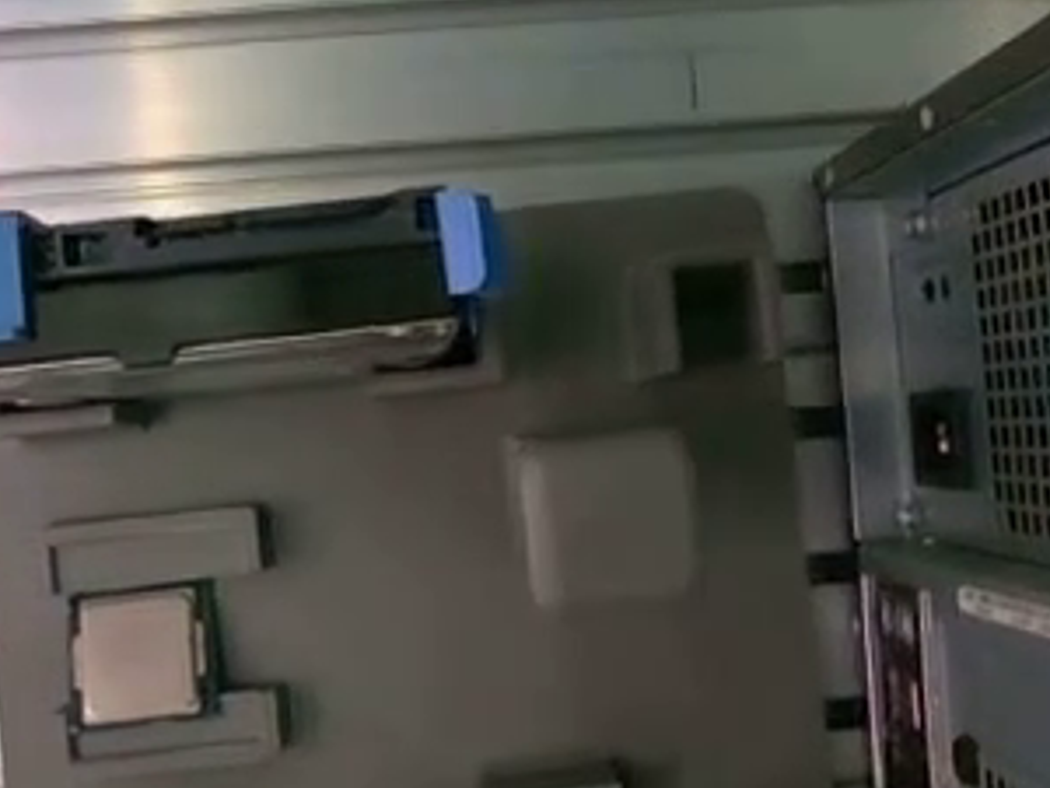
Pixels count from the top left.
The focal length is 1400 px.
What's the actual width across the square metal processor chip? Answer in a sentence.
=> For the square metal processor chip, the width is 3.4 cm.
